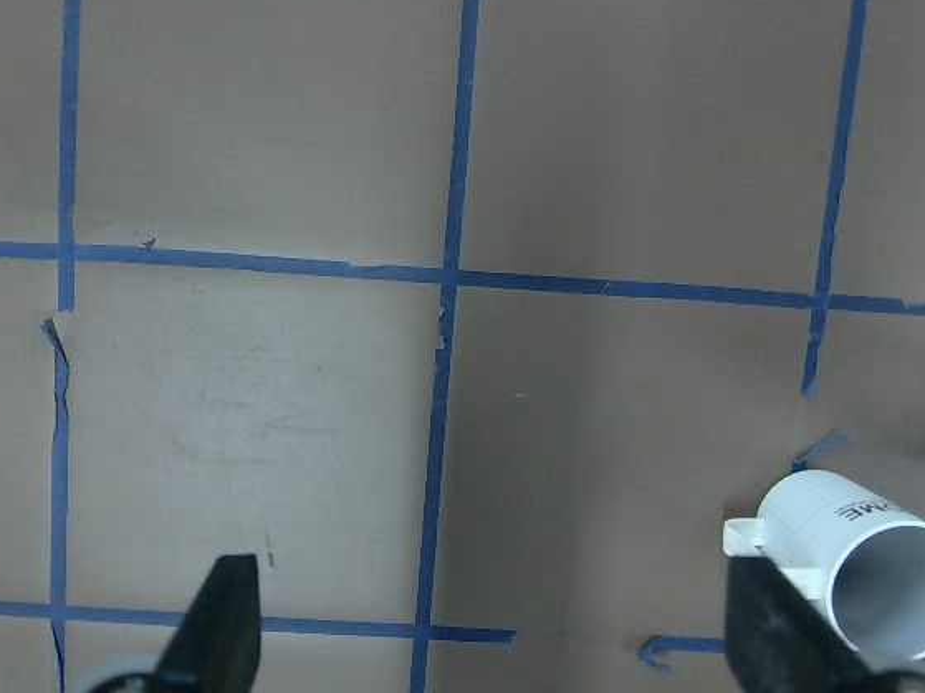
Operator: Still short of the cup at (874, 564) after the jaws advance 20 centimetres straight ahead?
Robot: yes
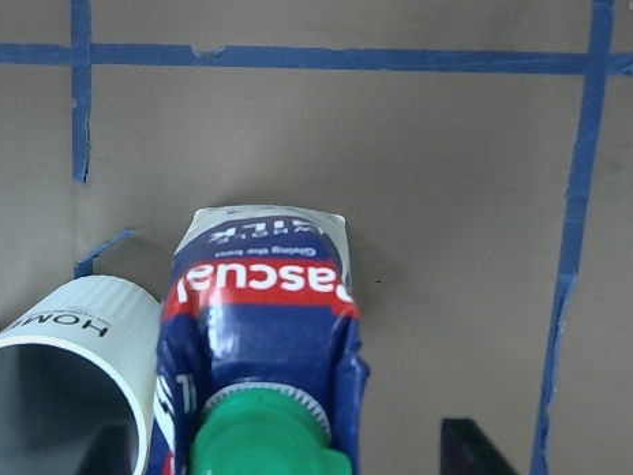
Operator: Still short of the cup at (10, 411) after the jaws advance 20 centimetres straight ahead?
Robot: no
